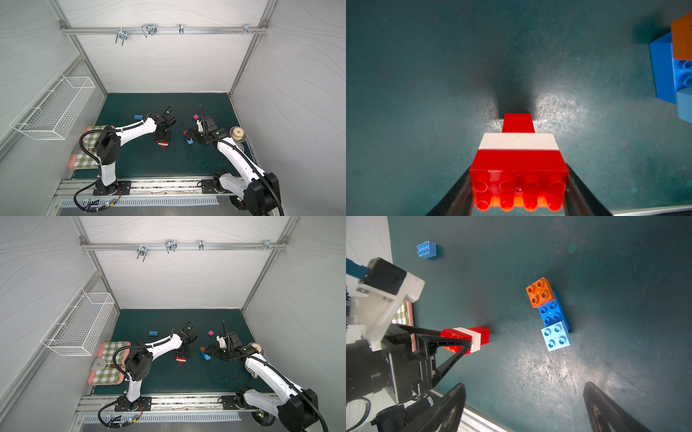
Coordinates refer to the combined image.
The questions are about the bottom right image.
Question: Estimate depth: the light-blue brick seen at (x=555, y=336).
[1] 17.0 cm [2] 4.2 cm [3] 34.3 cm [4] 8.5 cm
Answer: 1

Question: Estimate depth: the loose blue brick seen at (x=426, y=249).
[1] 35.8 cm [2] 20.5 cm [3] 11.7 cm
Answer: 1

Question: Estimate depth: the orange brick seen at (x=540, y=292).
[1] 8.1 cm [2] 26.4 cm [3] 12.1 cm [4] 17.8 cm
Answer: 4

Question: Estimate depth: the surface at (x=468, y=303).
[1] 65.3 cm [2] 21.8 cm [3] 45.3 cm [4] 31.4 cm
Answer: 4

